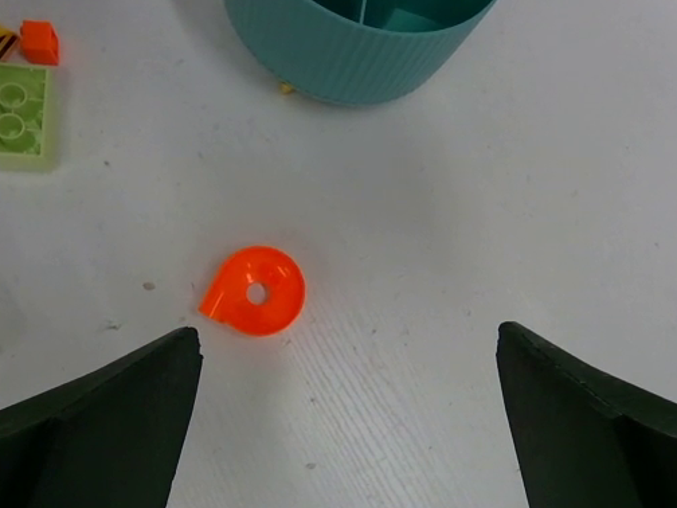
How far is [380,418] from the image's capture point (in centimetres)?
30.2

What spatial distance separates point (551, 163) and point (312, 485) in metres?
0.265

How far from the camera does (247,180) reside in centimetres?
31.0

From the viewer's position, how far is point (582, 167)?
37.5 centimetres

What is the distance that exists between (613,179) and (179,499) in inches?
13.89

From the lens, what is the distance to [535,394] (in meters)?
0.111

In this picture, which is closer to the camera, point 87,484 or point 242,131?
point 87,484

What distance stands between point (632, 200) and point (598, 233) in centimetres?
4.3

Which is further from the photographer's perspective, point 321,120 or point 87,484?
point 321,120

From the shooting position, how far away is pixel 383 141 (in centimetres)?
33.8

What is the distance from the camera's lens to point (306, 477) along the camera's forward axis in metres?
0.285

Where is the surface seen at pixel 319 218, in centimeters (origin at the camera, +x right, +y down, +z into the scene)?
(-1.1, -2.1, 31.7)

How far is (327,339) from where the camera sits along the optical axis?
0.995ft

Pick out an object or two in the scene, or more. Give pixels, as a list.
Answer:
- dish [364,10]

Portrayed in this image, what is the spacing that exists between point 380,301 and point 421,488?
0.361 ft

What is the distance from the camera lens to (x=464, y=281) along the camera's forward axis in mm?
333

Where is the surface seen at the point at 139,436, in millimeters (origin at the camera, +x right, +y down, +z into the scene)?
(-41, 37, 110)

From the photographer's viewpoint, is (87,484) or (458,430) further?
(458,430)
